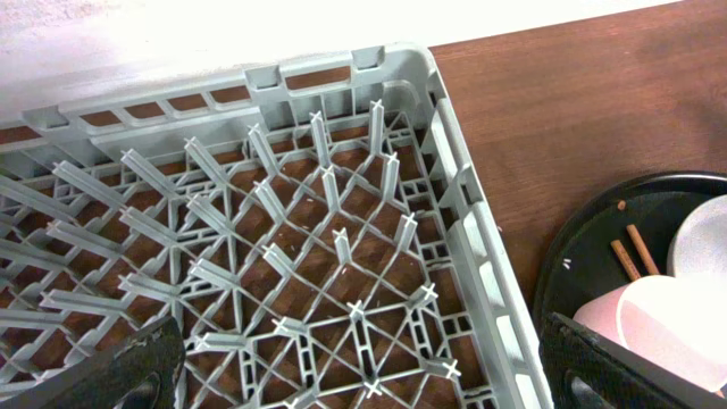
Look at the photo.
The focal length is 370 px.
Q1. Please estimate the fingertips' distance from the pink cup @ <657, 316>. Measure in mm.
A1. 272 mm

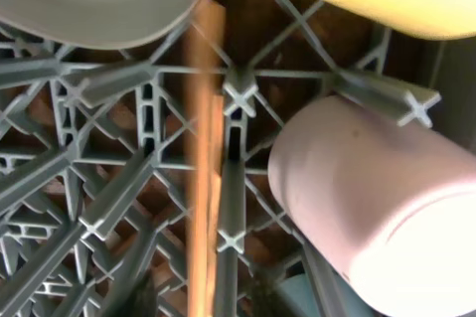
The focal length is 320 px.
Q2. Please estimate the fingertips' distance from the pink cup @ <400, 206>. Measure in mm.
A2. 62 mm

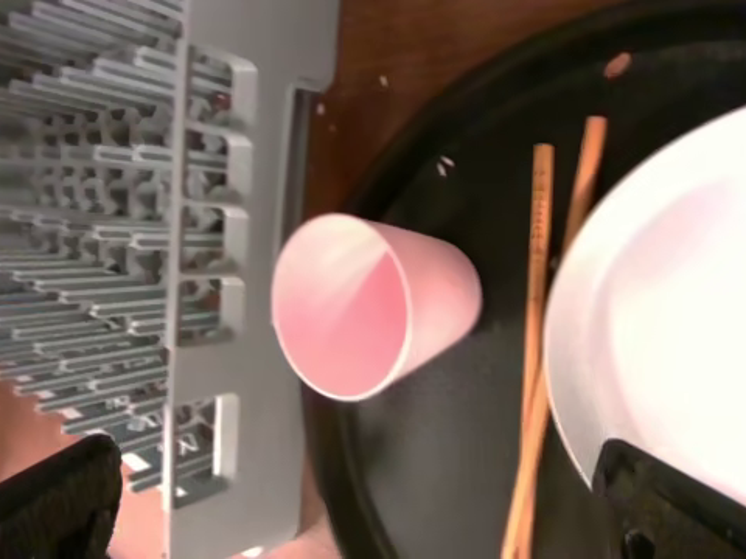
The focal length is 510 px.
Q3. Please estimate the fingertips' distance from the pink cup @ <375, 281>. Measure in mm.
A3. 155 mm

